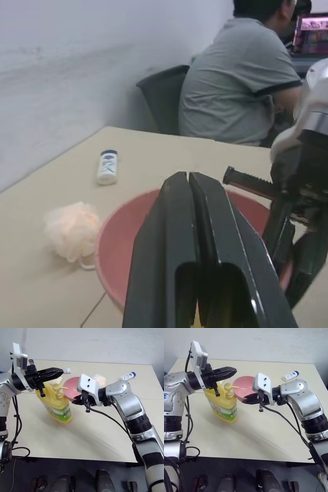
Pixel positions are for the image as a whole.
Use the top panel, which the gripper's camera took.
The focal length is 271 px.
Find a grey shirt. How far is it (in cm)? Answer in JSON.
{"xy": [238, 75], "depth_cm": 88.6}
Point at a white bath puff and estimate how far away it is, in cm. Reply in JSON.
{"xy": [72, 228], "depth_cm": 40.3}
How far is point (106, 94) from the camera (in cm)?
84.0
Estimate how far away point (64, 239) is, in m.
0.397
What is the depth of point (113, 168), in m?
0.679
